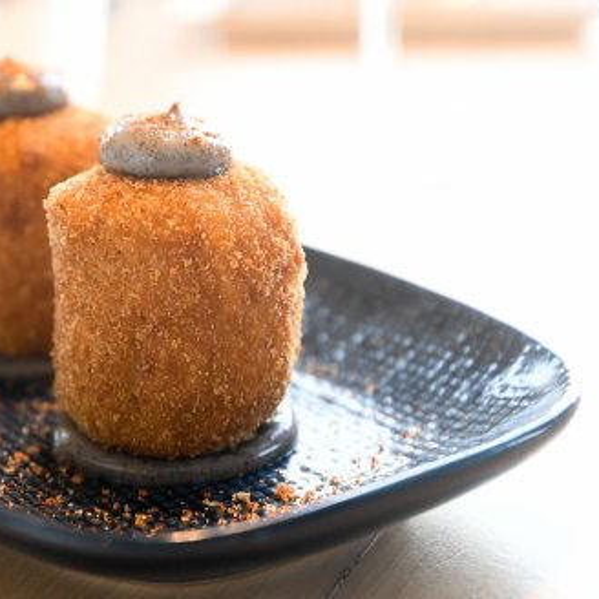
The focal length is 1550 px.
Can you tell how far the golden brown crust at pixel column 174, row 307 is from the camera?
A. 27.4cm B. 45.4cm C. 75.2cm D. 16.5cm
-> A.
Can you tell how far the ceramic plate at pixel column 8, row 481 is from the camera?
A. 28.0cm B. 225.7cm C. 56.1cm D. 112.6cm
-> A.
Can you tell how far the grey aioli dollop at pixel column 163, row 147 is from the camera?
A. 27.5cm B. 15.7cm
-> A.
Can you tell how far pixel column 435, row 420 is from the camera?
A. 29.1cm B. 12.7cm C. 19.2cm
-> A.
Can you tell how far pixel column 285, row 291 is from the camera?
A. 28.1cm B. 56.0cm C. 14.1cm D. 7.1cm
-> A.
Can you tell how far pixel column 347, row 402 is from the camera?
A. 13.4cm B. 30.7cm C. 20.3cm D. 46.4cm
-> B.
